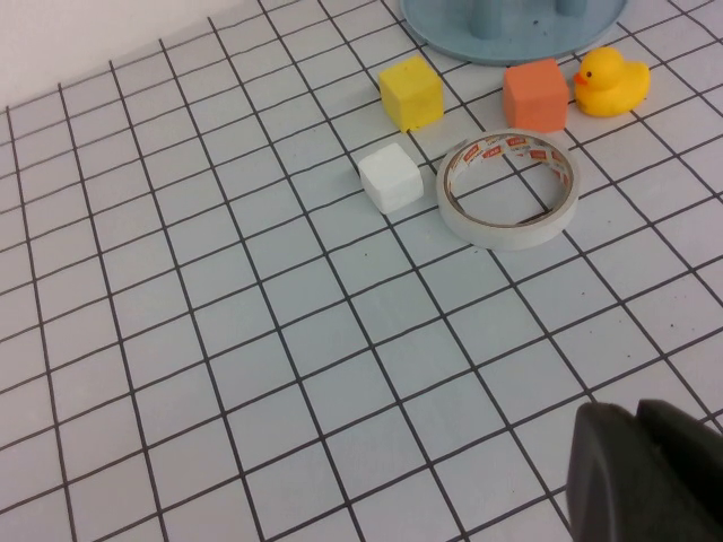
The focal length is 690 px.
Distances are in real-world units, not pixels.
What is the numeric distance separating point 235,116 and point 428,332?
0.26m

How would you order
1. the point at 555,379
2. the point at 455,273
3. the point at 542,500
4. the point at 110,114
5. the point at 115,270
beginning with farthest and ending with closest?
1. the point at 110,114
2. the point at 115,270
3. the point at 455,273
4. the point at 555,379
5. the point at 542,500

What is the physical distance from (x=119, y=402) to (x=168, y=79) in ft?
1.01

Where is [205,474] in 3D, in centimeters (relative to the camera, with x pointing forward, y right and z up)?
(38.8, -8.9, -11.1)

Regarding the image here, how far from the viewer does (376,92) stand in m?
0.55

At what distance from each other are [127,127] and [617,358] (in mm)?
422

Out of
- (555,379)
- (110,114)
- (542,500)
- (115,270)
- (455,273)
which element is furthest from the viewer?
(110,114)

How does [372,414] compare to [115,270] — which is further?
[115,270]

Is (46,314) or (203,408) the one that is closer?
(203,408)

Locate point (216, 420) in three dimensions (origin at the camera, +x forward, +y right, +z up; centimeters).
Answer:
(40.7, -8.7, -8.5)

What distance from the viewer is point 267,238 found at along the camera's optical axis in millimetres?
481

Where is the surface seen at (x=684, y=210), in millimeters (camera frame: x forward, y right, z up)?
(444, 205, 43)

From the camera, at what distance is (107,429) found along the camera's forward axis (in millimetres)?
414

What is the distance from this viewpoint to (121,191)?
531 mm

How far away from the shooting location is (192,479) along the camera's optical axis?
38.8 centimetres

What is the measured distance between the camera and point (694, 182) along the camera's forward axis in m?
0.46

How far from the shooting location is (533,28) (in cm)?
55.9

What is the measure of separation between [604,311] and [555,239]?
0.194 feet

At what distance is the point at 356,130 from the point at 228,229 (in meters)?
0.13

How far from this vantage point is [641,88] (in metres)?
0.49

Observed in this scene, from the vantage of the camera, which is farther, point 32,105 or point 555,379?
point 32,105

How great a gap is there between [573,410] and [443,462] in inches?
3.03

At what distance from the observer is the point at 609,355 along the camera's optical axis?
394 millimetres
